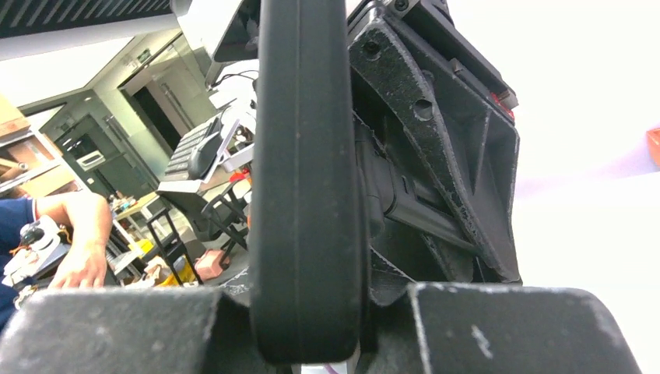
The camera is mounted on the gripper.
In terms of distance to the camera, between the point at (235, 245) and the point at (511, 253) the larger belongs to the point at (235, 245).
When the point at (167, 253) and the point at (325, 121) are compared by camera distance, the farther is the point at (167, 253).
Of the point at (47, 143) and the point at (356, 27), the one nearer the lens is the point at (356, 27).
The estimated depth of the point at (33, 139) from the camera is 274 centimetres.
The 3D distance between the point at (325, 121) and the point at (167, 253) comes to 279 centimetres.
